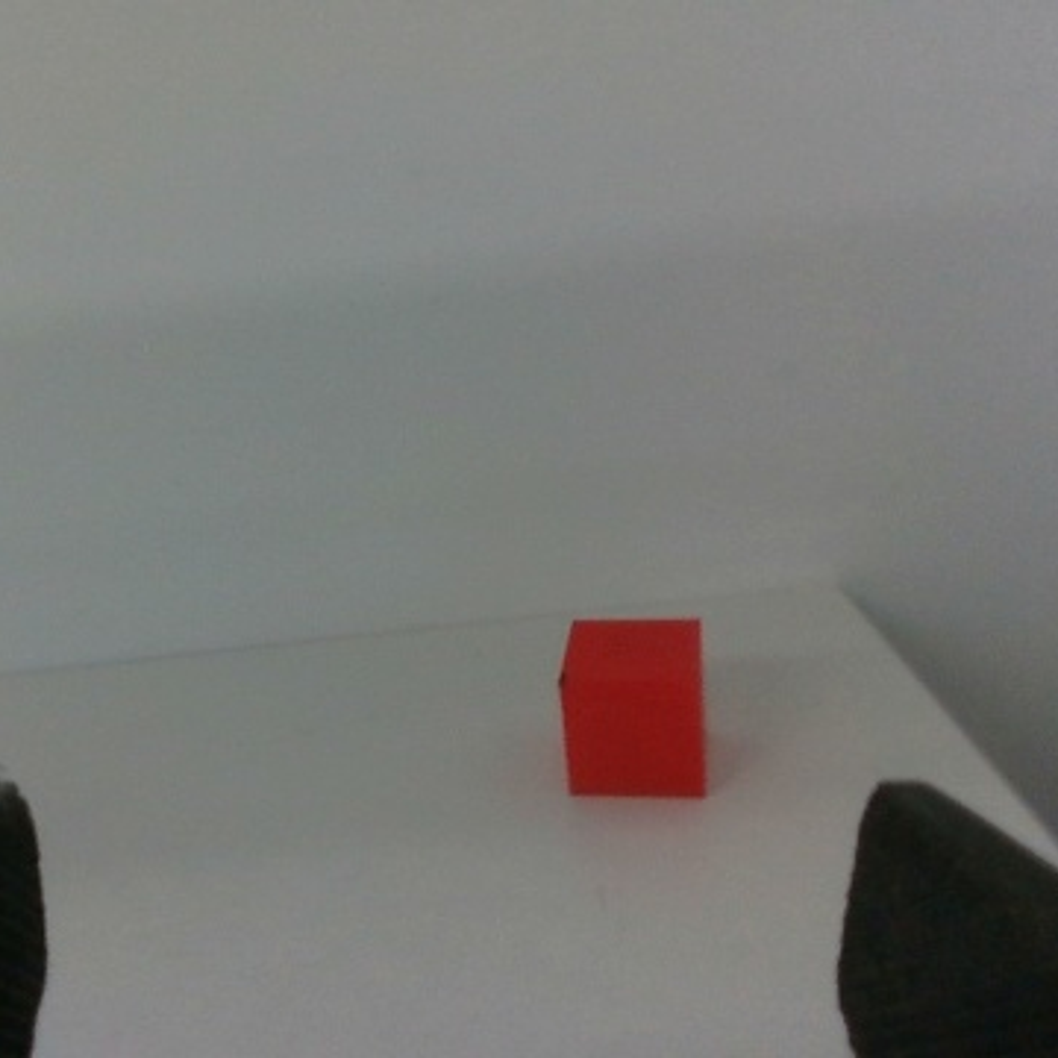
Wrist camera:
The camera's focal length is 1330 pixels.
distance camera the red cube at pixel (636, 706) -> ~48.2 cm
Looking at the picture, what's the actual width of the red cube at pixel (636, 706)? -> ~5.0 cm
